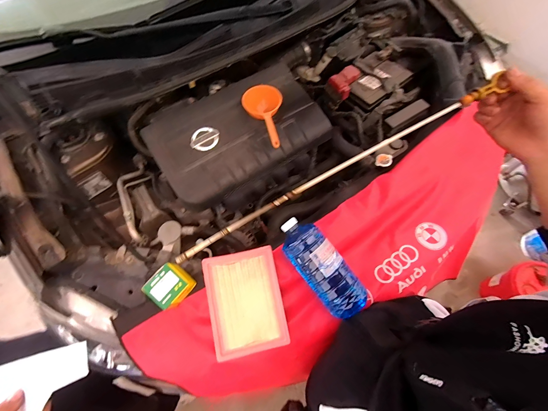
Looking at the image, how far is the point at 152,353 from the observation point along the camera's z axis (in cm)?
57.5

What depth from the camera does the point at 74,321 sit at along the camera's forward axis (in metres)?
0.569

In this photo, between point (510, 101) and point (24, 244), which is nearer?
point (510, 101)

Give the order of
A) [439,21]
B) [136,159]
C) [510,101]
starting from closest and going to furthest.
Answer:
[510,101], [136,159], [439,21]

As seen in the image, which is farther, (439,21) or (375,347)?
(439,21)

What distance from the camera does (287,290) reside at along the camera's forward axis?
62.9 cm

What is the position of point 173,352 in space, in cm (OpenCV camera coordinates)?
(-23.5, 34.3, 59.5)

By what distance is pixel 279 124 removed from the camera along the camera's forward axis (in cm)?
74.3

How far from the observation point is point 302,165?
82.1cm

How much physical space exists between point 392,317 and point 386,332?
4.6 centimetres

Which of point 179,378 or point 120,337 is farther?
point 179,378

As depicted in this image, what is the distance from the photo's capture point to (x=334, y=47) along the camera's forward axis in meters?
0.823

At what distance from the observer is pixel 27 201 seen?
0.608m

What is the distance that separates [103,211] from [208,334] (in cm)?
50.0

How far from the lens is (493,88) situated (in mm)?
333

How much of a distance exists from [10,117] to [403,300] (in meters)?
1.142

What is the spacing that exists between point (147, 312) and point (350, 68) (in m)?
0.893

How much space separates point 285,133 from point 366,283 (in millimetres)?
469

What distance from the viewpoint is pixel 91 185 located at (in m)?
0.748

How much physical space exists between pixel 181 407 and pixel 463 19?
190.5 centimetres

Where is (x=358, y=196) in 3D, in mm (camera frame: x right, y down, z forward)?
(232, -24, 699)

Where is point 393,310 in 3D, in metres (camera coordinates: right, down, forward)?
(0.234, 0.206, 0.500)

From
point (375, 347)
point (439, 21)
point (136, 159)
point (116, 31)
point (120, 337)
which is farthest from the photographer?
point (439, 21)
